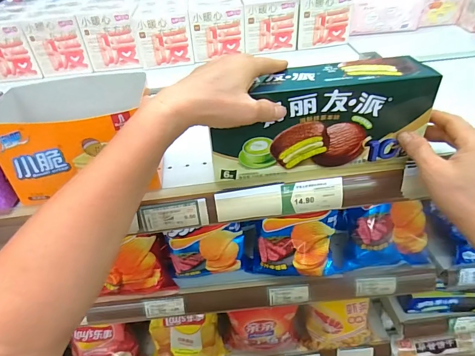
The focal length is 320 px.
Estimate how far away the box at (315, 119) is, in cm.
35.6
